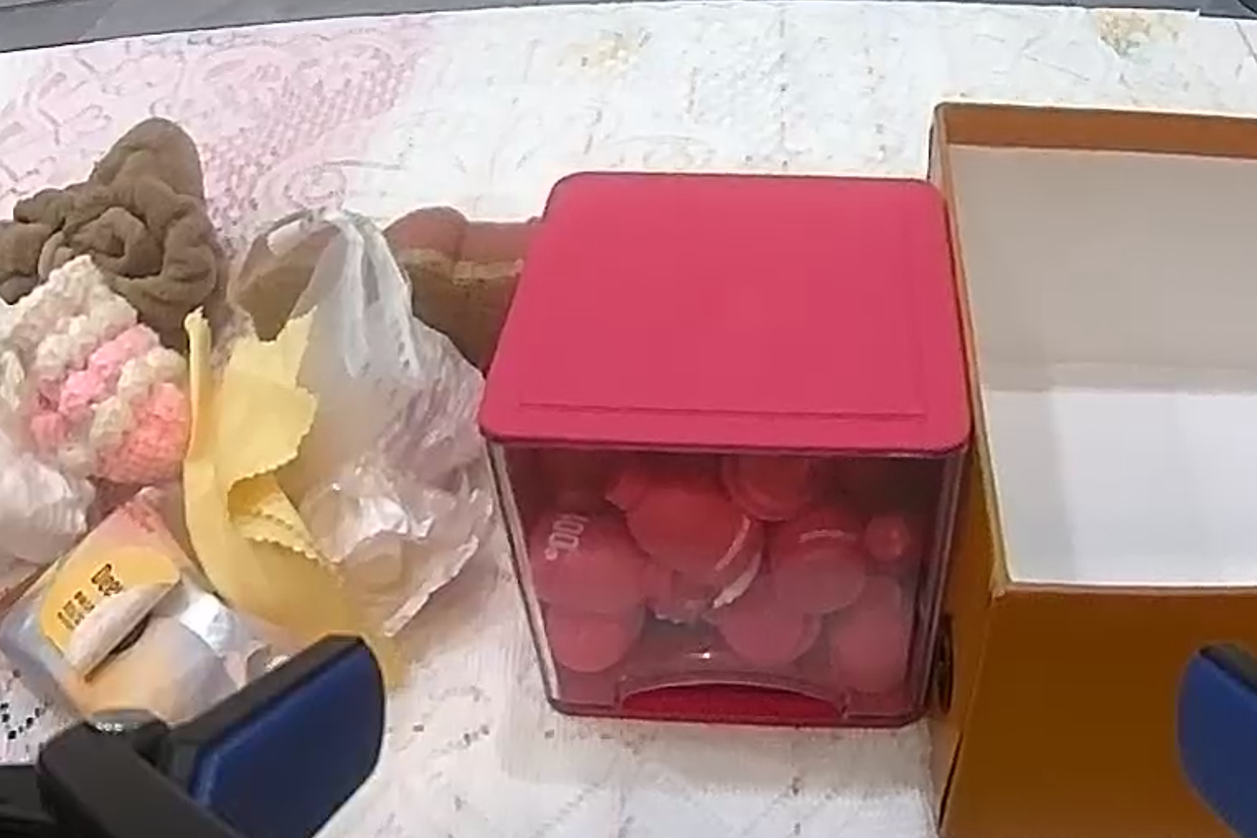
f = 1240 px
Which vertical line of a 3x3 composition grid lies farther from the brown plush toy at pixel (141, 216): right or left?
A: right B: left
Answer: A
Sharing only one half of the picture, right or left, which half would mostly show the brown plush toy?
A: left B: right
Answer: A
